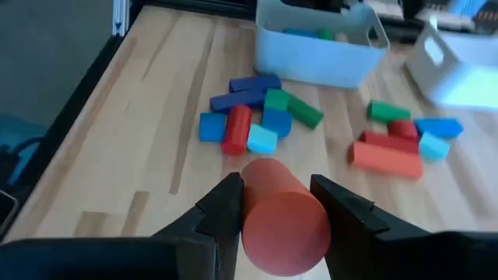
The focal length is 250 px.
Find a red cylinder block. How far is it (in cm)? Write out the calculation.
Position in the image: (282, 214)
Endpoints: (243, 217), (327, 217)
Size in the image = 327 − 243 = 84 px
True size ≈ 2.7 cm
Depth = focal length × true size ÷ size in the image = 250 × 2.7 ÷ 84 = 8.0 cm
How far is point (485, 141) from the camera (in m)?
0.40
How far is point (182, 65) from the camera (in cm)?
40.4
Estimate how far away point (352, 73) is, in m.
0.39
